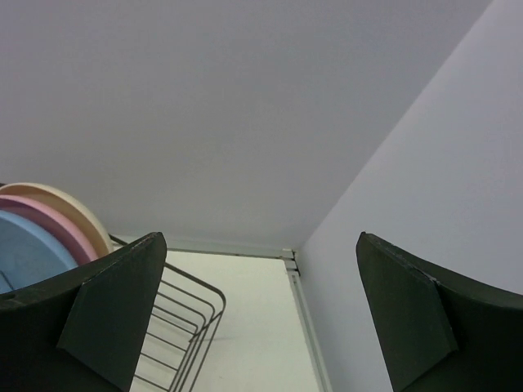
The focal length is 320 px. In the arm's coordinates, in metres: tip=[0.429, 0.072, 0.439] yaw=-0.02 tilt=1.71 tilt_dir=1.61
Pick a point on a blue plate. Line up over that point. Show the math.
Blue plate: at (33, 256)
Where the gripper would land: below the image
Error right in the image ~ -0.182 m
Error up in the image ~ 0.140 m
Image right, in the arm's axes = (cos(yaw), sin(yaw)) = (cos(-0.02), sin(-0.02)) = (1.000, -0.020)
Image up, in the arm's axes = (-sin(yaw), cos(yaw)) = (0.020, 1.000)
Move = error right * image right + error up * image up = -0.182 * (1.000, -0.020) + 0.140 * (0.020, 1.000) = (-0.179, 0.144) m
Goal = tip + move = (0.429, 0.072) + (-0.179, 0.144) = (0.250, 0.216) m
Distance to move = sqrt((-0.179)**2 + 0.144**2) = 0.230 m
Lined up already (within 0.02 m)? 0.230 >= 0.02, so no
